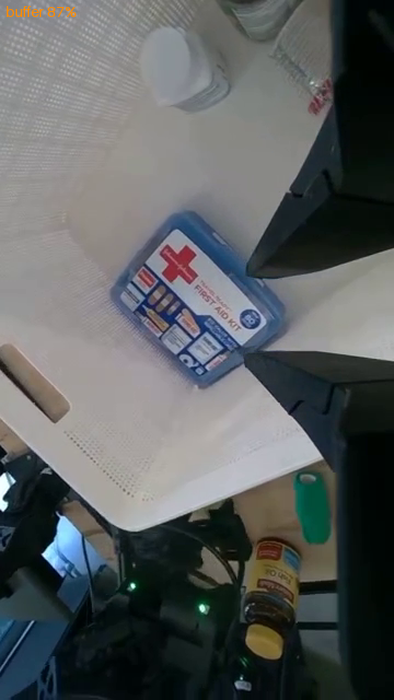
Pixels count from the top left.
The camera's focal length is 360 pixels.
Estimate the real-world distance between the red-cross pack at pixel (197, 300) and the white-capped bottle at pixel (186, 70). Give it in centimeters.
18.6 cm.
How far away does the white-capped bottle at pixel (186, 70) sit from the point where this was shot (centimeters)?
24.9 cm.
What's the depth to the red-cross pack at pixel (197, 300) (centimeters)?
36.0 cm.
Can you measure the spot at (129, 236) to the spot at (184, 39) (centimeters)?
19.1 cm.
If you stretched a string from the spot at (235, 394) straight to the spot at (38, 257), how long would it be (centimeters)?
24.8 cm.
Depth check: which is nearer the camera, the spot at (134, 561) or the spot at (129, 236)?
The spot at (129, 236).
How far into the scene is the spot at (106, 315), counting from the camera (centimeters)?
39.0 cm.
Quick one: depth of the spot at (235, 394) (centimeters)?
34.1 cm.
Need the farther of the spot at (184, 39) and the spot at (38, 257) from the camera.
The spot at (38, 257).
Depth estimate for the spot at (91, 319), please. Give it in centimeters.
37.4 cm.
